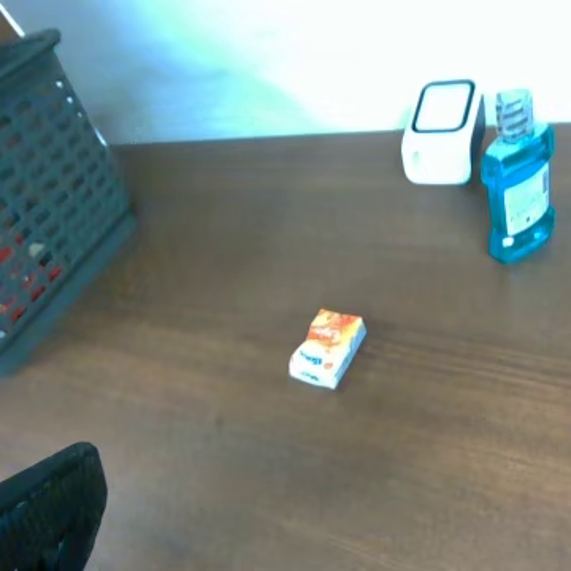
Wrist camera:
<question>You're trying to reach the bottle. Move left or right?</question>
<answer>Right</answer>
<question>From the fingertips, how far forward (along the gripper axis) is the bottle?</question>
<answer>About 39.7 cm</answer>
